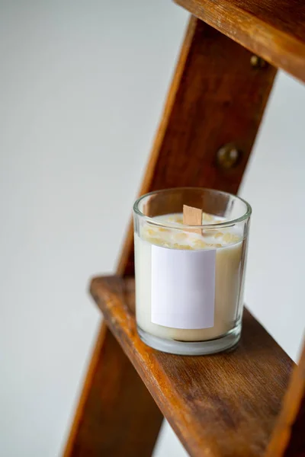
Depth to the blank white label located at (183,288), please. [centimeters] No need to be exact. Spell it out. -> sixty-one centimetres
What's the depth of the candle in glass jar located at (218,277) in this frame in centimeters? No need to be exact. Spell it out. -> sixty-one centimetres
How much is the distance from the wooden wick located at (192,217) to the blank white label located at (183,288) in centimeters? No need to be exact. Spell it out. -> five centimetres
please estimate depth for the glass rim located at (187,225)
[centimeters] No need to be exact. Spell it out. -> sixty centimetres
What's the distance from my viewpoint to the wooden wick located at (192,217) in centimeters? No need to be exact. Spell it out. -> sixty-three centimetres
